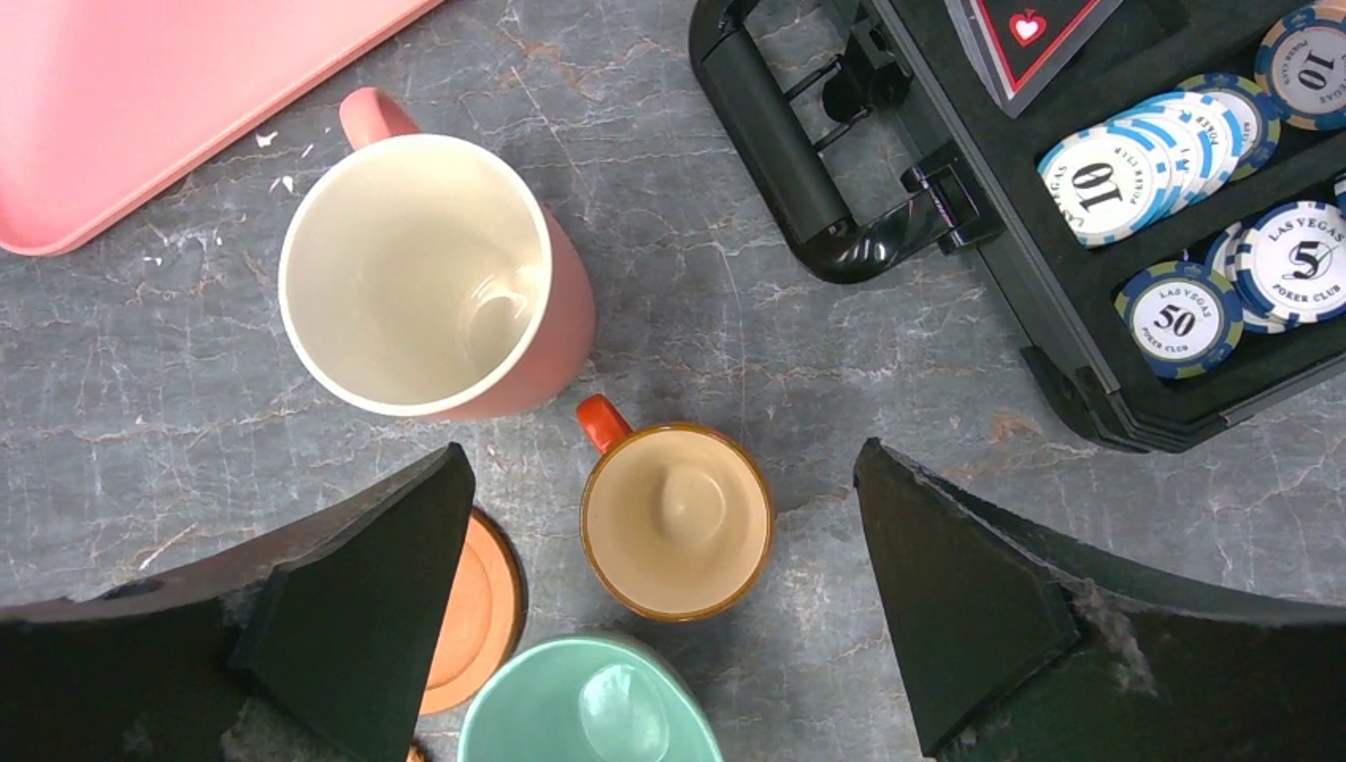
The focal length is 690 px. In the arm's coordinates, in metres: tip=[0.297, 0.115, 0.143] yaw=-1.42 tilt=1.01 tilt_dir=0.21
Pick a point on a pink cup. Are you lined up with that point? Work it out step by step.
Pink cup: at (437, 294)
Where the gripper would land if lowered straight down: (697, 463)
Error right in the picture ≈ -0.101 m
Error up in the picture ≈ 0.066 m
Picture right, in the arm's axes = (cos(yaw), sin(yaw)) = (cos(-1.42), sin(-1.42)) = (0.150, -0.989)
Picture up, in the arm's axes = (-sin(yaw), cos(yaw)) = (0.989, 0.150)
Move = error right · picture right + error up · picture up = -0.101 · (0.150, -0.989) + 0.066 · (0.989, 0.150) = (0.050, 0.110) m
Goal = tip + move = (0.297, 0.115) + (0.050, 0.110) = (0.347, 0.225) m
Distance to move = √(0.050² + 0.110²) = 0.121 m
Lined up (within 0.02 m)? 0.121 ≥ 0.02, so no
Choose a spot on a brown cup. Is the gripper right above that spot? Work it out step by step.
Brown cup: at (675, 511)
Where the gripper would land if lowered straight down: (697, 463)
Error right in the picture ≈ -0.011 m
Error up in the picture ≈ -0.020 m
Picture right, in the arm's axes = (cos(yaw), sin(yaw)) = (cos(-1.42), sin(-1.42)) = (0.150, -0.989)
Picture up, in the arm's axes = (-sin(yaw), cos(yaw)) = (0.989, 0.150)
Move = error right · picture right + error up · picture up = -0.011 · (0.150, -0.989) + (-0.020) · (0.989, 0.150) = (-0.021, 0.008) m
Goal = tip + move = (0.297, 0.115) + (-0.021, 0.008) = (0.276, 0.123) m
Distance to move = √((-0.021)² + 0.008²) = 0.022 m
Lined up (within 0.02 m)? 0.022 ≥ 0.02, so no
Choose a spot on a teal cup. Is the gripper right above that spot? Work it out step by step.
Teal cup: at (586, 702)
Where the gripper would land if lowered straight down: (697, 463)
Error right in the picture ≈ -0.047 m
Error up in the picture ≈ -0.095 m
Picture right, in the arm's axes = (cos(yaw), sin(yaw)) = (cos(-1.42), sin(-1.42)) = (0.150, -0.989)
Picture up, in the arm's axes = (-sin(yaw), cos(yaw)) = (0.989, 0.150)
Move = error right · picture right + error up · picture up = -0.047 · (0.150, -0.989) + (-0.095) · (0.989, 0.150) = (-0.101, 0.032) m
Goal = tip + move = (0.297, 0.115) + (-0.101, 0.032) = (0.196, 0.147) m
Distance to move = √((-0.101)² + 0.032²) = 0.106 m
Lined up (within 0.02 m)? 0.106 ≥ 0.02, so no
